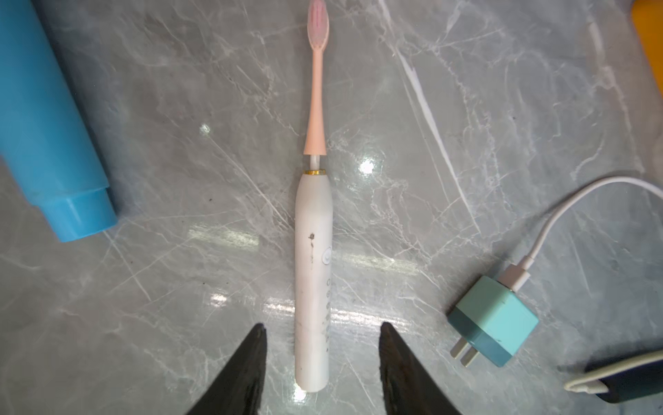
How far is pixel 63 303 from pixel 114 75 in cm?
14.0

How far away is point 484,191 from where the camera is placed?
17.0cm

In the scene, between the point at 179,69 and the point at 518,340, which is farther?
the point at 518,340

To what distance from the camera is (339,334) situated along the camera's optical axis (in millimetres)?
178

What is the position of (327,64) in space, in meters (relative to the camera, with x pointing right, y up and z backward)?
(0.002, 0.079, -0.142)

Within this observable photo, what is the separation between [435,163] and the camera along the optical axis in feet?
0.53

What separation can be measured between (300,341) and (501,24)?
0.762 ft

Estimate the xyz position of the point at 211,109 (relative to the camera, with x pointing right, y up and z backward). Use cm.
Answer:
(-6.8, 5.3, -13.9)

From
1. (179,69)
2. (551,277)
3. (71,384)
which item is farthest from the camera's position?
(551,277)

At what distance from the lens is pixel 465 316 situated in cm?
16.9

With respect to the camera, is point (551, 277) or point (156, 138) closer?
point (156, 138)

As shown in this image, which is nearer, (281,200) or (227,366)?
(227,366)

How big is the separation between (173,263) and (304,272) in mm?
88

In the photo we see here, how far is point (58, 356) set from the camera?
15.6 cm

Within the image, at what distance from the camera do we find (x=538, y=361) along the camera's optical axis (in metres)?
0.21

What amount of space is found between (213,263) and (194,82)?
0.347 feet

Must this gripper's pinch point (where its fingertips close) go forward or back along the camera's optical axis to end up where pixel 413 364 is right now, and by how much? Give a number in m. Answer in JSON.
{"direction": "back", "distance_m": 0.023}

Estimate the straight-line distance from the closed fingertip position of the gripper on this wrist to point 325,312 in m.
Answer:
0.06

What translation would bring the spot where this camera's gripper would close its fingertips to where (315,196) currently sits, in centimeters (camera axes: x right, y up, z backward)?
(-0.6, 5.4, -3.8)

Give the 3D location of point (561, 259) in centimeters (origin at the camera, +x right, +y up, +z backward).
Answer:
(19.4, -4.3, -18.9)

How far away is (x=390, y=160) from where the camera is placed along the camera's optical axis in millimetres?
157

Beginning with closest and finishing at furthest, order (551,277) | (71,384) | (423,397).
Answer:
(423,397) < (71,384) < (551,277)

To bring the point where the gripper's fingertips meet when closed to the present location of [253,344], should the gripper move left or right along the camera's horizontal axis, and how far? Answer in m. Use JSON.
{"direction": "left", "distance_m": 0.024}

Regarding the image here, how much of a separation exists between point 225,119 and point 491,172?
18.5 cm

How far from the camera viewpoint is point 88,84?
0.426ft

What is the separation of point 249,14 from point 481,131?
164 millimetres

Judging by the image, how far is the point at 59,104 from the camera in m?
0.12
